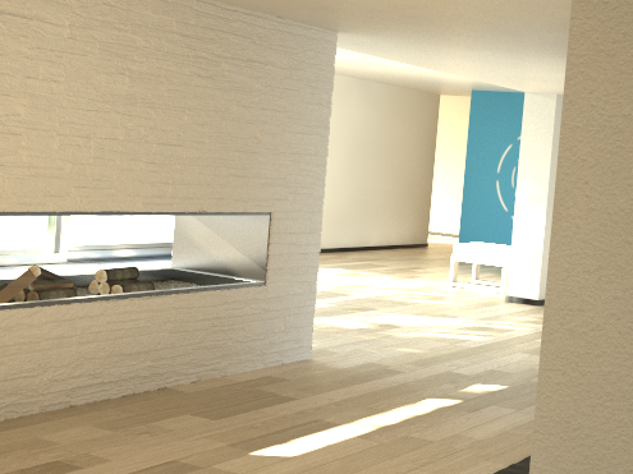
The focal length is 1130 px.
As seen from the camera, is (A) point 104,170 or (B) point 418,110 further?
(B) point 418,110

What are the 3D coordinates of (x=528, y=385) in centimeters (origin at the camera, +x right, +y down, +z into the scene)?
(122, 86, 648)

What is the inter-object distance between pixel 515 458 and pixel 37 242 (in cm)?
670

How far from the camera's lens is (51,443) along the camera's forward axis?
15.2 feet

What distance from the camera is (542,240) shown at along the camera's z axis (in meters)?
10.2

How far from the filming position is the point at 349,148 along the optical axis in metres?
14.3

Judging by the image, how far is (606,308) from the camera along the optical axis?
209 centimetres

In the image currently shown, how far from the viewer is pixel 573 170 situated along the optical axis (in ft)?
6.95

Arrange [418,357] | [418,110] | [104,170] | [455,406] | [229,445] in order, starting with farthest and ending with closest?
[418,110]
[418,357]
[455,406]
[104,170]
[229,445]

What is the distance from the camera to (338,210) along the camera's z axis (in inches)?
560

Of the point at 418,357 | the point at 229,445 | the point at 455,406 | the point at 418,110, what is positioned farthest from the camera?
the point at 418,110

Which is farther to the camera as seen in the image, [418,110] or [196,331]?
[418,110]

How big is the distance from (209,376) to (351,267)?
6.53 meters

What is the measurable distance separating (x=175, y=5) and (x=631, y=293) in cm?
389

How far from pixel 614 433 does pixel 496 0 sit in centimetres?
304

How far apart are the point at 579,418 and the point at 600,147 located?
52cm

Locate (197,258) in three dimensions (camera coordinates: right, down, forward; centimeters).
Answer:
(-68, 12, 666)

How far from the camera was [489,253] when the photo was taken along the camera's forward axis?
11096 mm

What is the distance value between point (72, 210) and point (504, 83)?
525 cm

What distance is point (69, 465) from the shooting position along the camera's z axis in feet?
14.3

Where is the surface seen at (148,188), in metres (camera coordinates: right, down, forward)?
(-0.79, -0.23, 5.53)

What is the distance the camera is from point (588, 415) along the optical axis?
6.93 ft

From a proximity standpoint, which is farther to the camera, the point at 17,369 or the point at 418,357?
the point at 418,357
